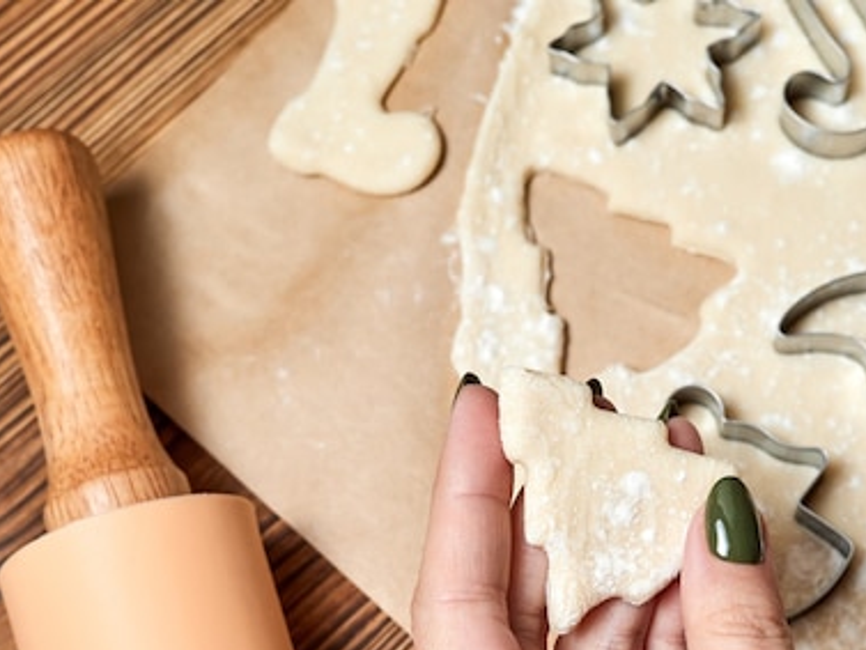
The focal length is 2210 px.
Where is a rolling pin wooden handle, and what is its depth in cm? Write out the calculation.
Pixel: (67, 320)
Endpoints: (17, 136), (118, 508)
Size in pixels = √((118 - 17)² + (508 - 136)²) = 385 px
True size ≈ 9.0 cm
Distance from the camera = focal length × true size / size in pixels = 2210 × 9.0 / 385 = 51.7 cm
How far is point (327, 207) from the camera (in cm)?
55.4
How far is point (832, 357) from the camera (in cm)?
53.6
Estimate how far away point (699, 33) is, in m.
0.561
